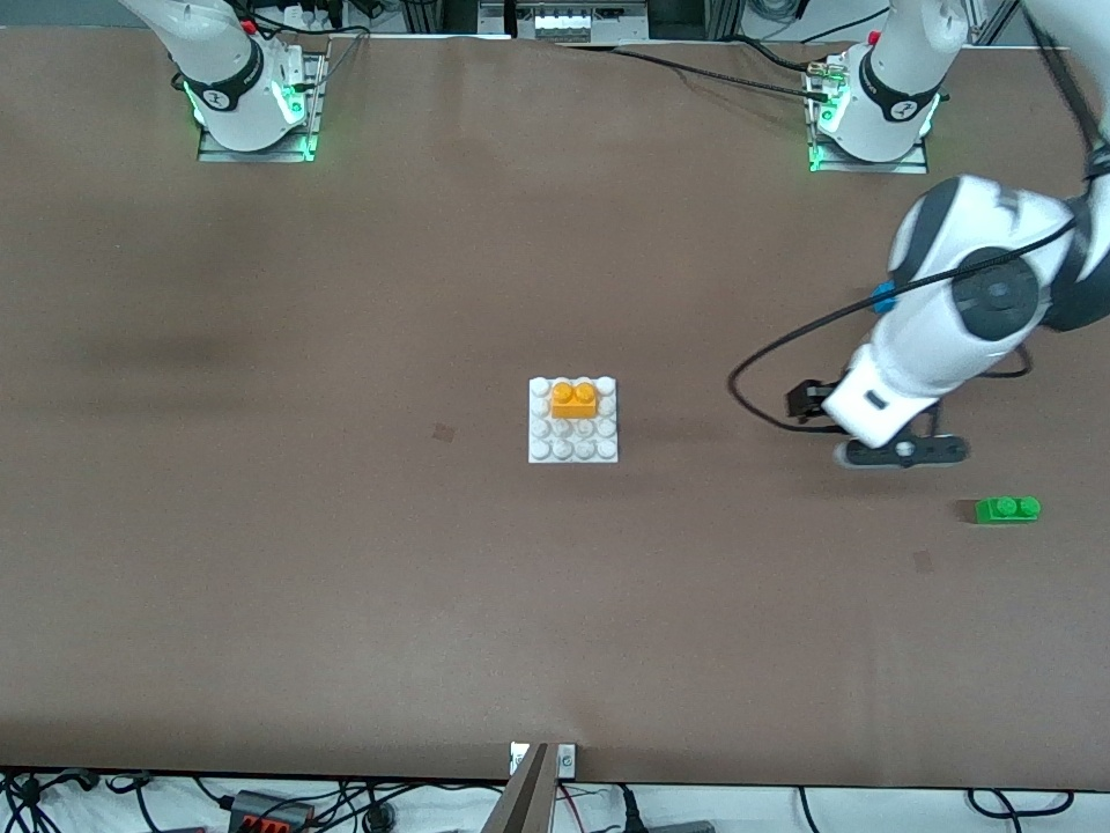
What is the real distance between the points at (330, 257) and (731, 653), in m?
0.849
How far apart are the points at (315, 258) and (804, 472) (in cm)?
82.2
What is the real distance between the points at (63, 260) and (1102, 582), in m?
1.622
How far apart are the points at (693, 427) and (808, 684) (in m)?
0.381
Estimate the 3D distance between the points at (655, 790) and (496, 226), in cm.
85.7
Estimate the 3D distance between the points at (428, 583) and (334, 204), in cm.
64.0
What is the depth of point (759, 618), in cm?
102.3
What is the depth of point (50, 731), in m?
0.976
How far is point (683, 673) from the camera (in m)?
1.003
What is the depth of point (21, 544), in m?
1.055
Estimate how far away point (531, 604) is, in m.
1.030
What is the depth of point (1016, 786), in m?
0.958
